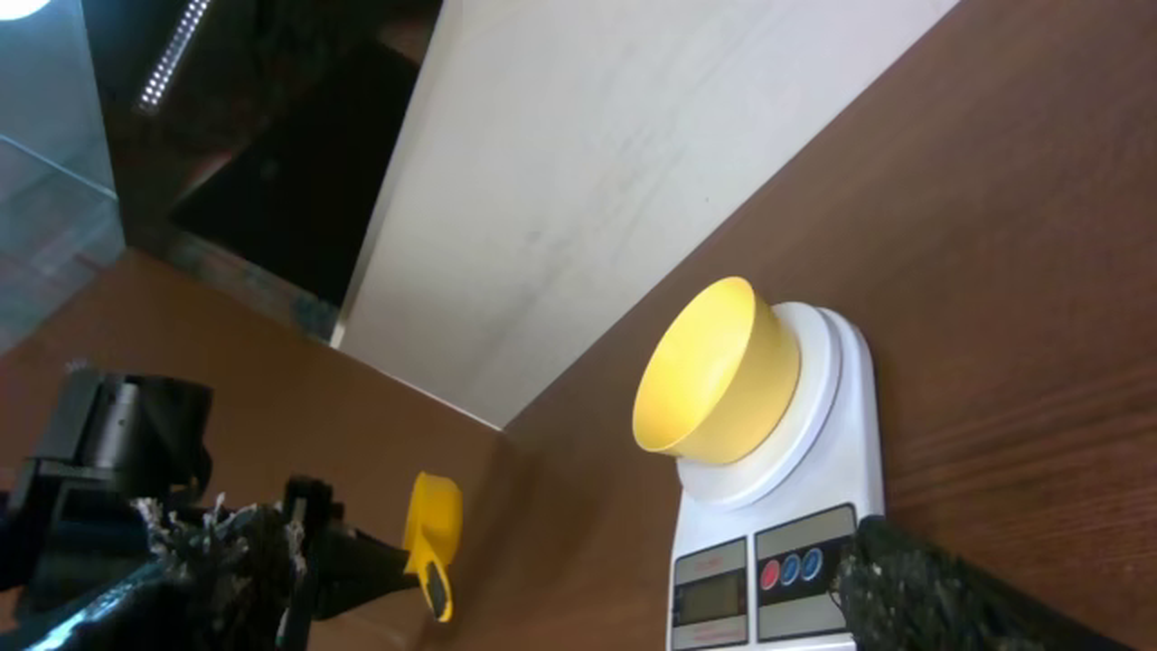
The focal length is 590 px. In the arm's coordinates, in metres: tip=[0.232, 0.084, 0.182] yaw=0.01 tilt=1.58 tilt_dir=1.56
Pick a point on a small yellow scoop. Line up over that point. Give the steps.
Small yellow scoop: pixel (431, 536)
Where the gripper would land: below the image
Gap right in the image ≈ -0.210 m
Gap up in the image ≈ 0.206 m
Image right, in the arm's axes = (cos(yaw), sin(yaw)) = (cos(0.01), sin(0.01)) = (1.000, 0.010)
Image up, in the arm's axes = (-sin(yaw), cos(yaw)) = (-0.010, 1.000)
Move = gap right × image right + gap up × image up = -0.210 × (1.000, 0.010) + 0.206 × (-0.010, 1.000) = (-0.212, 0.204) m
Goal = tip + move = (0.232, 0.084) + (-0.212, 0.204) = (0.020, 0.288) m
Distance to move = √((-0.212)² + 0.204²) = 0.294 m
Lined up already (within 0.02 m)? 0.294 ≥ 0.02, so no
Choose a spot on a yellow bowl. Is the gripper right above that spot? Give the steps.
Yellow bowl: pixel (705, 425)
Where the gripper would land: below the image
Gap right in the image ≈ -0.051 m
Gap up in the image ≈ 0.194 m
Image right, in the arm's axes = (cos(yaw), sin(yaw)) = (cos(0.01), sin(0.01)) = (1.000, 0.010)
Image up, in the arm's axes = (-sin(yaw), cos(yaw)) = (-0.010, 1.000)
Move = gap right × image right + gap up × image up = -0.051 × (1.000, 0.010) + 0.194 × (-0.010, 1.000) = (-0.053, 0.193) m
Goal = tip + move = (0.232, 0.084) + (-0.053, 0.193) = (0.179, 0.277) m
Distance to move = √((-0.053)² + 0.193²) = 0.200 m
Lined up (within 0.02 m)? 0.200 ≥ 0.02, so no
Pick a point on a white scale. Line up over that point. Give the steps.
White scale: pixel (772, 507)
Where the gripper would land: below the image
Gap right in the image ≈ -0.068 m
Gap up in the image ≈ 0.182 m
Image right, in the arm's axes = (cos(yaw), sin(yaw)) = (cos(0.01), sin(0.01)) = (1.000, 0.010)
Image up, in the arm's axes = (-sin(yaw), cos(yaw)) = (-0.010, 1.000)
Move = gap right × image right + gap up × image up = -0.068 × (1.000, 0.010) + 0.182 × (-0.010, 1.000) = (-0.070, 0.181) m
Goal = tip + move = (0.232, 0.084) + (-0.070, 0.181) = (0.162, 0.265) m
Distance to move = √((-0.070)² + 0.181²) = 0.194 m
Lined up already (within 0.02 m)? 0.194 ≥ 0.02, so no
